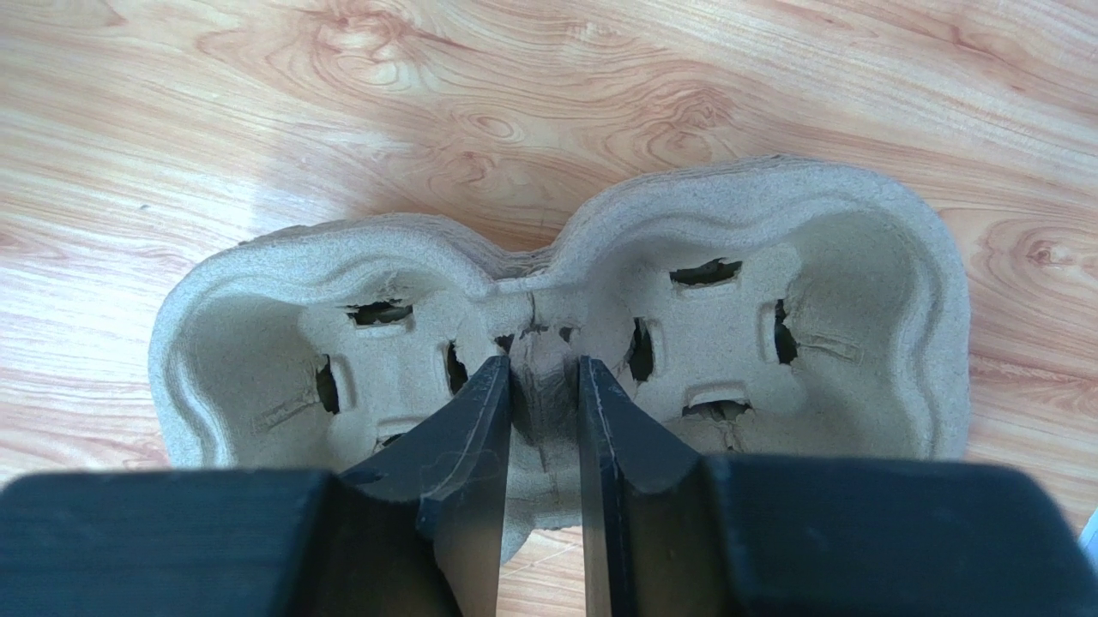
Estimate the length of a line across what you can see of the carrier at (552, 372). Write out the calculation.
Actual span ≈ 21.7 cm
Opposite edges: (162, 430), (970, 311)
Apparent span = sqrt((970 - 162)^2 + (430 - 311)^2) = 817 px
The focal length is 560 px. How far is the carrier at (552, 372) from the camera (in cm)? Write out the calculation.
Distance = focal length * actual span / apparent span = 560 * 21.7 / 817 = 14.9 cm
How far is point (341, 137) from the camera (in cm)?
20.4
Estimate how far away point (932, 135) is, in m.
0.209
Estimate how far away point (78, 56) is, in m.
0.195
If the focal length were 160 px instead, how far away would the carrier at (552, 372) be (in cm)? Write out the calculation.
Distance = focal length * actual span / apparent span = 160 * 21.7 / 817 = 4.2 cm
